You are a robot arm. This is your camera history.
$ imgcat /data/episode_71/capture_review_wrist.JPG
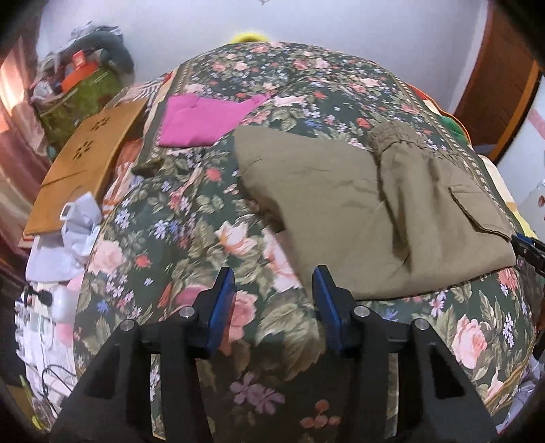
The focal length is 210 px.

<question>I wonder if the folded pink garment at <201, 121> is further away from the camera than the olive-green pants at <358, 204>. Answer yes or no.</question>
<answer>Yes.</answer>
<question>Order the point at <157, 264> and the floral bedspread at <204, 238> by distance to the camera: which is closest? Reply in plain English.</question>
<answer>In this photo, of the point at <157, 264> and the floral bedspread at <204, 238>, the one closer to the camera is the floral bedspread at <204, 238>.</answer>
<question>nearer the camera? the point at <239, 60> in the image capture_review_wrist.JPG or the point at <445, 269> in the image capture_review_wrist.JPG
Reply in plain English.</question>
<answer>Out of the point at <239, 60> in the image capture_review_wrist.JPG and the point at <445, 269> in the image capture_review_wrist.JPG, closest to the camera is the point at <445, 269> in the image capture_review_wrist.JPG.</answer>
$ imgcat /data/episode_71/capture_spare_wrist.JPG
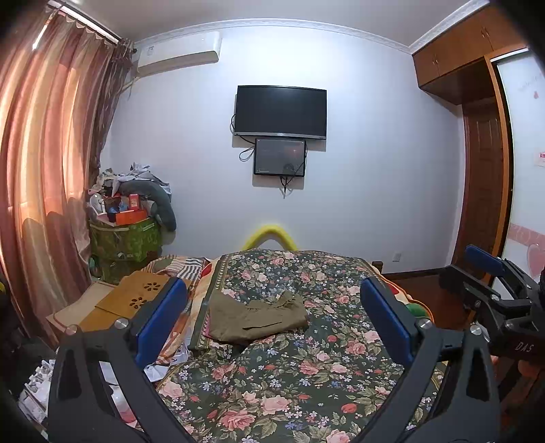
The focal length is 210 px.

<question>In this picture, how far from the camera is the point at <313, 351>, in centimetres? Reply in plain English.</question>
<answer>Along the camera's viewing axis, the point at <313, 351> is 44.9 cm out.</answer>
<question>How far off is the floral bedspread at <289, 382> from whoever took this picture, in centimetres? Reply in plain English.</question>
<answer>In this image, the depth of the floral bedspread at <289, 382> is roughly 32.6 cm.</answer>
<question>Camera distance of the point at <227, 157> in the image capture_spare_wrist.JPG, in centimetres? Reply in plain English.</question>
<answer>The camera is separated from the point at <227, 157> in the image capture_spare_wrist.JPG by 163.0 cm.</answer>
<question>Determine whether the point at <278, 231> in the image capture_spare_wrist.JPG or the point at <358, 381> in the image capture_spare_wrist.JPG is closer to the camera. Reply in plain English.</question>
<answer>Comparing the point at <278, 231> in the image capture_spare_wrist.JPG with the point at <358, 381> in the image capture_spare_wrist.JPG, the nearer to the camera is the point at <358, 381> in the image capture_spare_wrist.JPG.</answer>
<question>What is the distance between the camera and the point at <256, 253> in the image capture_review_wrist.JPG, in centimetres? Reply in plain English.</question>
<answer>The depth at the point at <256, 253> in the image capture_review_wrist.JPG is 15.4 cm.</answer>
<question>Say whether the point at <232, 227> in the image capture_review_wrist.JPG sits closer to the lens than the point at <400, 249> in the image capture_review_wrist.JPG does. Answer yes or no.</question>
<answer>No.</answer>
